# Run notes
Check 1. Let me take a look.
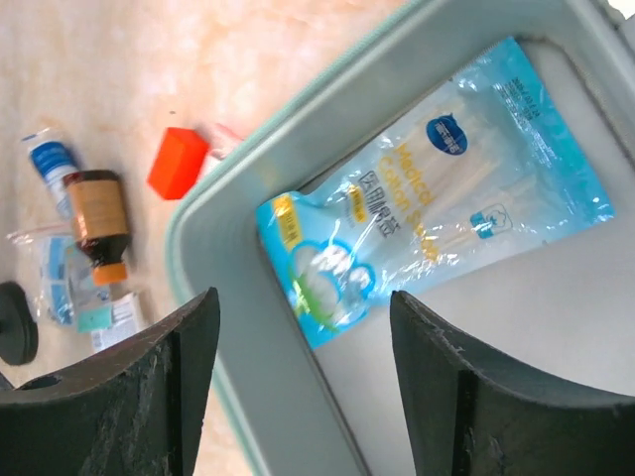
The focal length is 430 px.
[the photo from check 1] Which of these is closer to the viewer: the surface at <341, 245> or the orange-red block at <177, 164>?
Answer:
The surface at <341, 245>.
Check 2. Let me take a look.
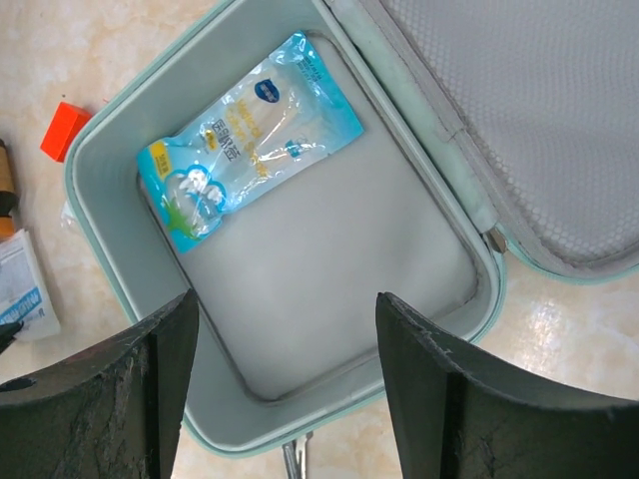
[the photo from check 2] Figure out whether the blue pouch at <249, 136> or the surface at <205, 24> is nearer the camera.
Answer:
The surface at <205, 24>.
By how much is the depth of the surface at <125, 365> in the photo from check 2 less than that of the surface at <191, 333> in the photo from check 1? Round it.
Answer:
3cm.
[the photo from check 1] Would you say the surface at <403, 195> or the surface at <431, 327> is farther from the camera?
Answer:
The surface at <403, 195>.
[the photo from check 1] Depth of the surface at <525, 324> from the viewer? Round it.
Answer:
22cm.
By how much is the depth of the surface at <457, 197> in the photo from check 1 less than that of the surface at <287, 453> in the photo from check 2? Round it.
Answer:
13cm.
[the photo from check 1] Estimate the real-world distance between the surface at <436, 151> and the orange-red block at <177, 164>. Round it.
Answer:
19cm.
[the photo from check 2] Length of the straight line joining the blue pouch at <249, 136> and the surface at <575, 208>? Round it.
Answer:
22cm.
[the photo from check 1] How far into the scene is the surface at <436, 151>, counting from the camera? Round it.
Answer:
21cm.
